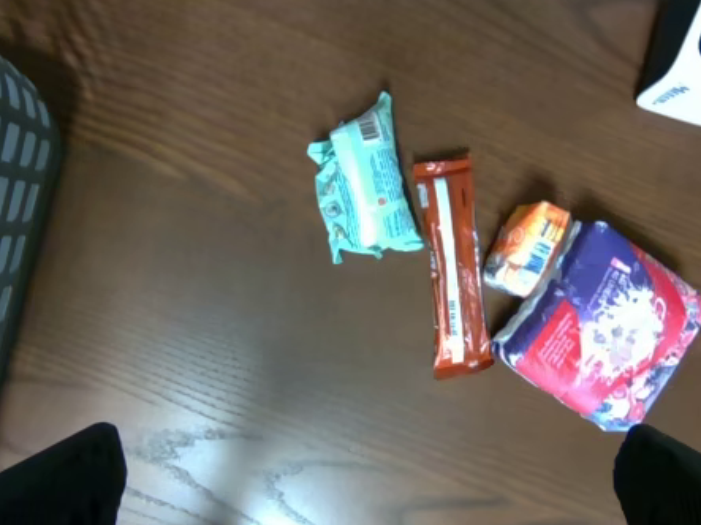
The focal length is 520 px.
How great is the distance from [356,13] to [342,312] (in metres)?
0.25

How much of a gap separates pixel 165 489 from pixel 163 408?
0.223ft

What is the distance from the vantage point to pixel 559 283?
386 mm

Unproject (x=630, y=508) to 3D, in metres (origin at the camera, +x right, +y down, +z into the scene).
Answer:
(0.049, 0.043, 0.088)

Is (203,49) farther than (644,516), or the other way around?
(203,49)

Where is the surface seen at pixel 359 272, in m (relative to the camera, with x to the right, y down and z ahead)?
(0.008, 0.009, 0.431)

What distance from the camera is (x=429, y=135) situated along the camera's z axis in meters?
0.43

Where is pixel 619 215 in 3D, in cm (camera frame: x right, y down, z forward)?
(23.8, -4.1, 44.6)

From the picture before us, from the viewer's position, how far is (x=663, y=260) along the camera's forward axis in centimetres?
45.0

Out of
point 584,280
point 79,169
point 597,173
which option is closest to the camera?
point 584,280

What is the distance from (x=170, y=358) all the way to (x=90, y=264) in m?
0.10

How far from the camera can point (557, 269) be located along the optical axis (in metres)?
0.39

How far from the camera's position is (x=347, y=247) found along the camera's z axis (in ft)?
1.38

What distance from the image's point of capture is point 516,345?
0.39 meters

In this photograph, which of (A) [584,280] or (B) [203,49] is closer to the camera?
(A) [584,280]

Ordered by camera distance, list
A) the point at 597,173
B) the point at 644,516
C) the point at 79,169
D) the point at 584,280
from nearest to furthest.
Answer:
1. the point at 644,516
2. the point at 584,280
3. the point at 79,169
4. the point at 597,173

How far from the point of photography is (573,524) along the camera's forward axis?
1.481 ft

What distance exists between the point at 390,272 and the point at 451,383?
0.11 meters

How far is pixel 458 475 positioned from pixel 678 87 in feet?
1.21

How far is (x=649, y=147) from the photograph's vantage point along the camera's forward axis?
1.462 feet

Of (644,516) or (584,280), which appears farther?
(584,280)

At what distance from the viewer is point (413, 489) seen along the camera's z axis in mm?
441

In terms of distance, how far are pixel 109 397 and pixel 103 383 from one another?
0.01m
